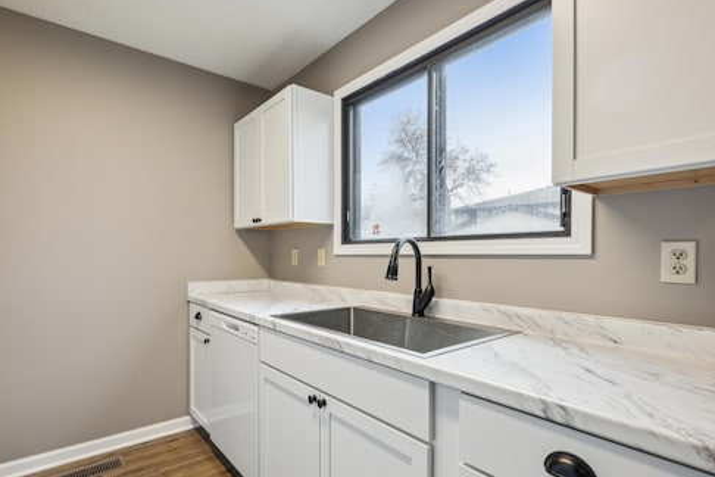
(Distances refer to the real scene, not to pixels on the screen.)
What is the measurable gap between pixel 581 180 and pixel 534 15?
87 cm

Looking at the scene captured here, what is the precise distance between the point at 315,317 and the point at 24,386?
5.44ft

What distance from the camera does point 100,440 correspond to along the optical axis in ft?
6.68

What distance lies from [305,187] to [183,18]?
113 centimetres

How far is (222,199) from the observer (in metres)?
2.68

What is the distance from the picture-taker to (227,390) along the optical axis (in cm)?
189

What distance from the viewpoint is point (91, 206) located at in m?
2.12

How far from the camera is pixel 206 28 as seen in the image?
2.17m

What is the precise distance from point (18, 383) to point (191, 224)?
51.6 inches

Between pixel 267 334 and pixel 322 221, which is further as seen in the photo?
pixel 322 221

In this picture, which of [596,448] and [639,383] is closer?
[596,448]

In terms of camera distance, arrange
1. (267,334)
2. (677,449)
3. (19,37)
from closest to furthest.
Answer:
1. (677,449)
2. (267,334)
3. (19,37)

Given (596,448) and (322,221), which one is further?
(322,221)

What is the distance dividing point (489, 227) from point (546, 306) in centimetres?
41

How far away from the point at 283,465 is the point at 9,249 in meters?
1.82

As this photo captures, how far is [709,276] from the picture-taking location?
44.9 inches

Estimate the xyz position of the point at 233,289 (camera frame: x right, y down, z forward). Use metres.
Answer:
(-0.92, 0.37, 2.68)

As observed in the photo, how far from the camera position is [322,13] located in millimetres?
2110

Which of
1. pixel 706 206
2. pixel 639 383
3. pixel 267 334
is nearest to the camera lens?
pixel 639 383

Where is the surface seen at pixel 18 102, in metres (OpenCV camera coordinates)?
(-1.84, -0.74, 1.91)

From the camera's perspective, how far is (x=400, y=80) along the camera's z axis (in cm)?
209

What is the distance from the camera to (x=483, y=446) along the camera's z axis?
863mm

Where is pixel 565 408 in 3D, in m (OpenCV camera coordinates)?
(0.39, 0.32, 0.74)
